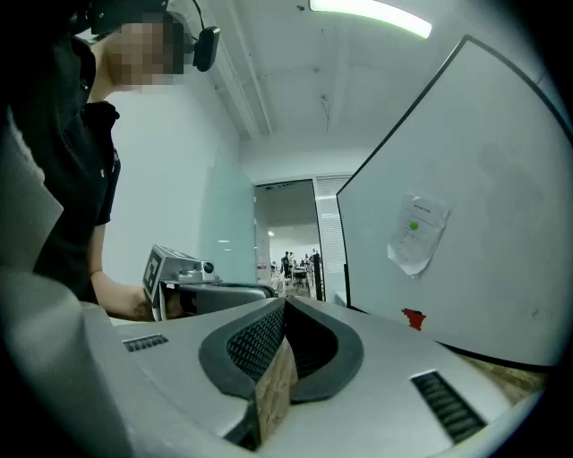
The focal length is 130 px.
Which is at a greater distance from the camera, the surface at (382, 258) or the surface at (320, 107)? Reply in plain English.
The surface at (320, 107) is the farther one.
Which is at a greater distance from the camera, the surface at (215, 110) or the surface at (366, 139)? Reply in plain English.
The surface at (366, 139) is the farther one.
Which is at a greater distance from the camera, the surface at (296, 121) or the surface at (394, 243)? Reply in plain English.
The surface at (296, 121) is the farther one.
